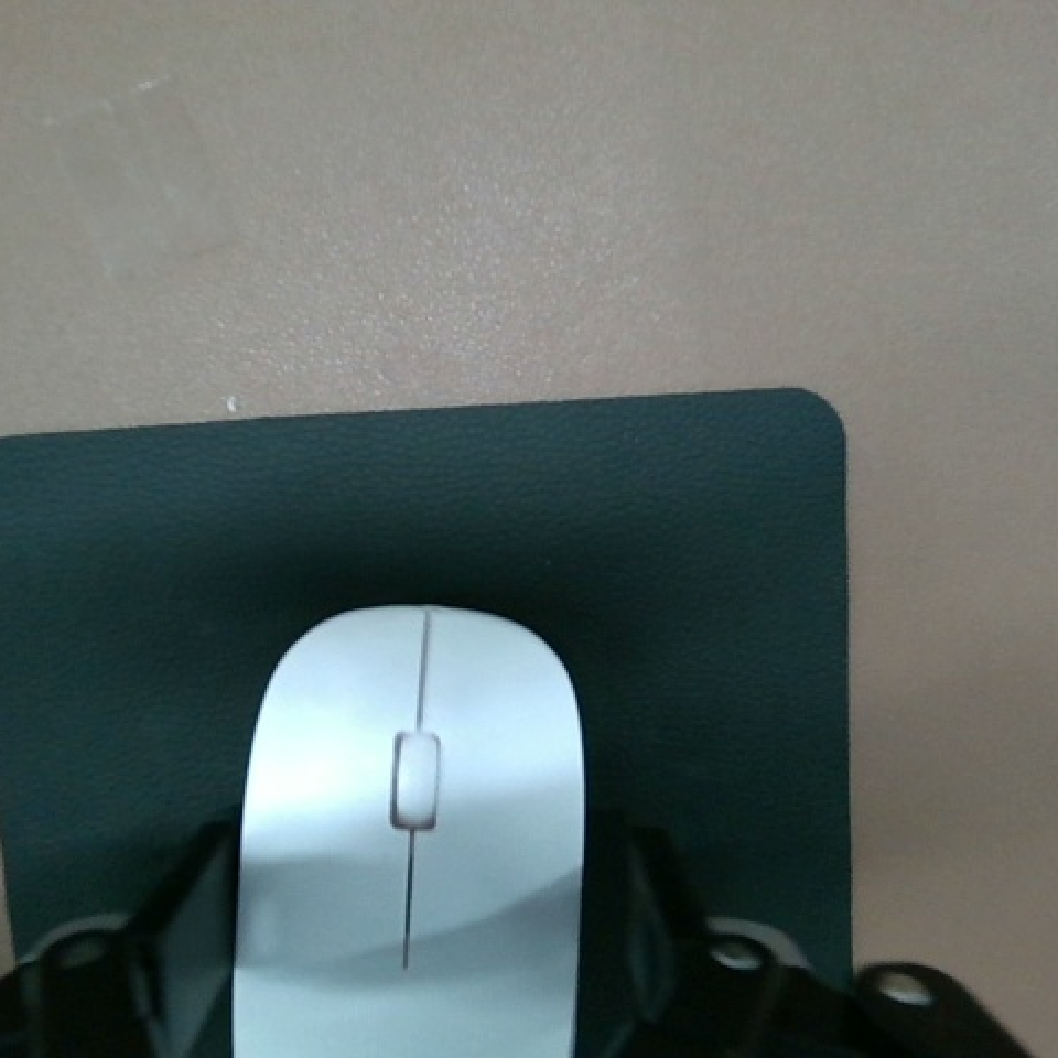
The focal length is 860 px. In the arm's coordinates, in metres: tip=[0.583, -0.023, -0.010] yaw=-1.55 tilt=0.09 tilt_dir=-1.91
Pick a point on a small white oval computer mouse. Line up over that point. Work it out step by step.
Small white oval computer mouse: pixel (411, 838)
Spot straight below the gripper: (433, 861)
Offset right in the picture ~ -0.004 m
Offset up in the picture ~ 0.016 m
Picture right, in the arm's axes = (cos(yaw), sin(yaw)) = (cos(-1.55), sin(-1.55)) = (0.021, -1.000)
Picture up, in the arm's axes = (-sin(yaw), cos(yaw)) = (1.000, 0.021)
Move = offset right * picture right + offset up * picture up = -0.004 * (0.021, -1.000) + 0.016 * (1.000, 0.021) = (0.016, 0.004) m
Target = tip + move = (0.583, -0.023) + (0.016, 0.004) = (0.599, -0.019) m
Length of the move = sqrt(0.016**2 + 0.004**2) = 0.016 m
Lined up before the move (within 0.02 m)? 0.016 < 0.02, so yes
